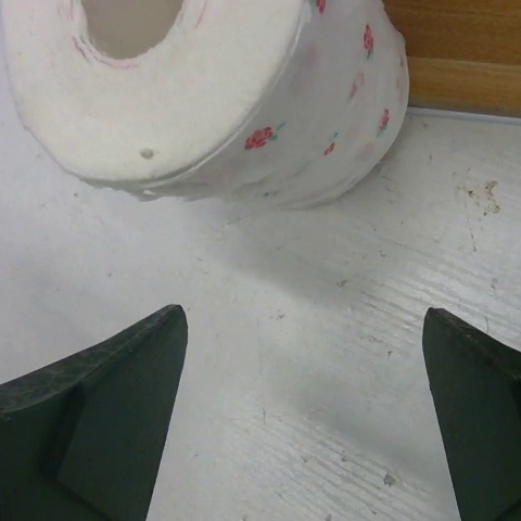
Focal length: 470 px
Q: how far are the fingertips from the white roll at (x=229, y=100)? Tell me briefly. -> The white roll at (x=229, y=100) is located 6.9 cm from the end effector's fingertips.
